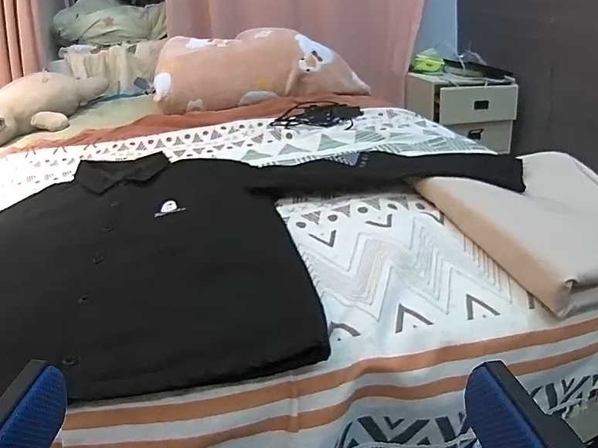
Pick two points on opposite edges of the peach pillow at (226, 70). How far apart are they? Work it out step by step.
Physical size ~ 59.8 cm
Endpoints: (154, 77), (343, 59)
Apparent size = sqrt((343 - 154)**2 + (77 - 59)**2) = 190 px
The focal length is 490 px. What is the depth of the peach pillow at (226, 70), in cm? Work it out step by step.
Distance = focal length * physical size / apparent size = 490 * 59.8 / 190 = 154.2 cm
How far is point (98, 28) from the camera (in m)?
1.926
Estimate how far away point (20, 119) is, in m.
1.458
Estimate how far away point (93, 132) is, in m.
1.275
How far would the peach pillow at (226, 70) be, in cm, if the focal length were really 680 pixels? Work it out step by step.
Distance = focal length * physical size / apparent size = 680 * 59.8 / 190 = 214.0 cm
